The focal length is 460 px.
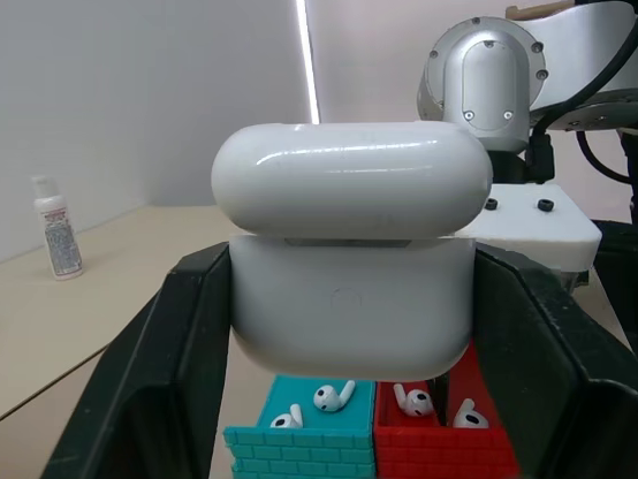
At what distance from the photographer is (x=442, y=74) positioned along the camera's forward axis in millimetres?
236

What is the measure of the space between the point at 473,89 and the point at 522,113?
2.6 centimetres

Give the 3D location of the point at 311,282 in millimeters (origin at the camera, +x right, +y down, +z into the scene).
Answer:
(-2, 9, 89)

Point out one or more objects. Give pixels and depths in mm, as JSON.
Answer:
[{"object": "white case", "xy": [350, 249], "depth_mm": 88}]

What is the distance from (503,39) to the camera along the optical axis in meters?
0.23

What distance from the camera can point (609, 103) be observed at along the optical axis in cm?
24.0

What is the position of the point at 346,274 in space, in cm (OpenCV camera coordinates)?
(0.5, 0.7, 8.8)

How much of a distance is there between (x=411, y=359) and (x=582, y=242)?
9.0 cm

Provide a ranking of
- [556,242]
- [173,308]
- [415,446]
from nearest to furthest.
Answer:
[173,308] < [556,242] < [415,446]

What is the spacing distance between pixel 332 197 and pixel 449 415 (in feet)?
0.70

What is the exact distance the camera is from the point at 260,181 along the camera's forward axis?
0.08m

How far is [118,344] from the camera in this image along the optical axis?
0.211 ft

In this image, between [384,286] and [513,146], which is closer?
[384,286]

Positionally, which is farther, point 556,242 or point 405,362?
point 556,242

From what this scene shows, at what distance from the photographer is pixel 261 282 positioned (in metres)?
0.09

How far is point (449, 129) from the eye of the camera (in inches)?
3.13

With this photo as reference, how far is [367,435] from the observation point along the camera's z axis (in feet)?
0.67

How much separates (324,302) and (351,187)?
0.03 metres
